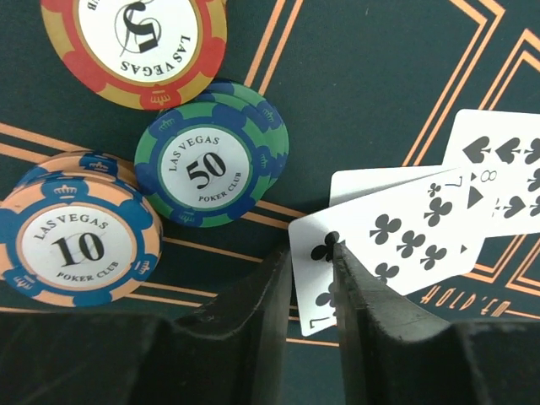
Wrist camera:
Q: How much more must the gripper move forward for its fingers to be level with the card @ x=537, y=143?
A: 5.5 centimeters forward.
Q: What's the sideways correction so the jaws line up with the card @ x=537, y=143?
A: Should be 10.7 centimeters right.
